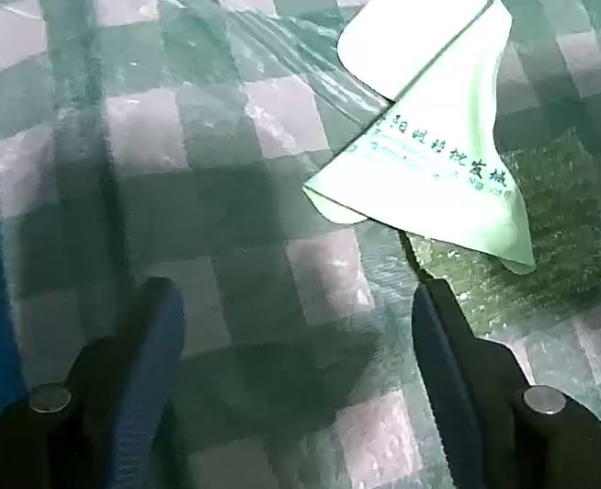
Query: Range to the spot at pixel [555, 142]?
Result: about 24.6cm
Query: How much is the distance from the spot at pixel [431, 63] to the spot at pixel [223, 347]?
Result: about 13.7cm
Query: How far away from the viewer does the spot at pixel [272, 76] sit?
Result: about 23.0cm
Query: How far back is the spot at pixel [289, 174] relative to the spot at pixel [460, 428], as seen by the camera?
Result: about 13.8cm
